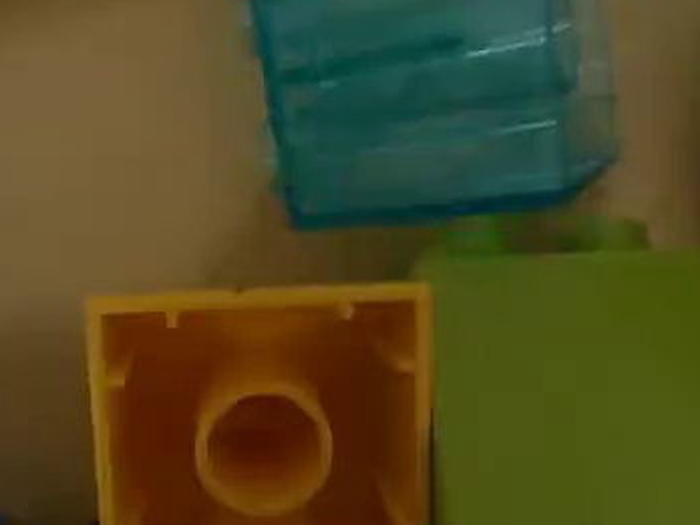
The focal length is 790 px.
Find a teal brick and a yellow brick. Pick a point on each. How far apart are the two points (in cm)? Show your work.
Teal brick: at (425, 45), depth ≈ 8.0 cm
Yellow brick: at (268, 515), depth ≈ 7.3 cm
Difference in the image plane ≈ 4.9 cm
Depth difference = 8.0 - 7.3 = 0.7 cm
Distance = √(difference in the image plane² + depth difference²) = √(4.9² + 0.7²) = 4.9 cm
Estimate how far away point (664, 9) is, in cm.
10.0
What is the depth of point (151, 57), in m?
0.092
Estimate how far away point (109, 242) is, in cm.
9.5
